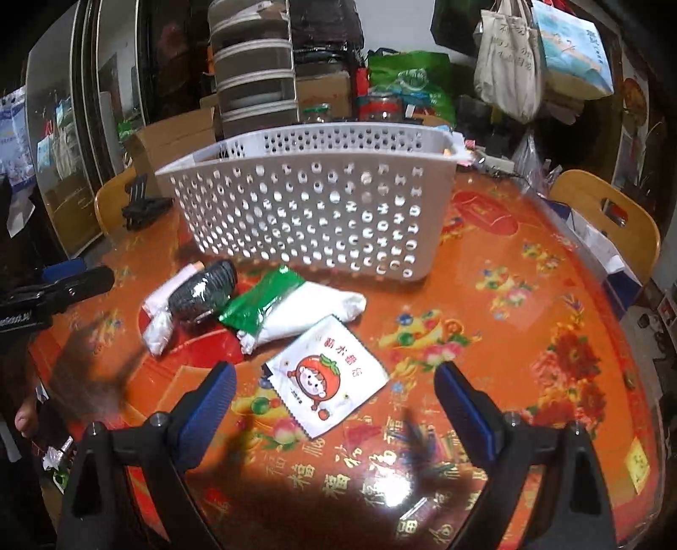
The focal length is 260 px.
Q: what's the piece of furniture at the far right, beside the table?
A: a wooden chair
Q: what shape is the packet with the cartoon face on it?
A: it's roughly square.
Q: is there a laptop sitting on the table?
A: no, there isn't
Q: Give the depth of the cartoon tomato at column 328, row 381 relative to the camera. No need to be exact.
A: 0.16 m
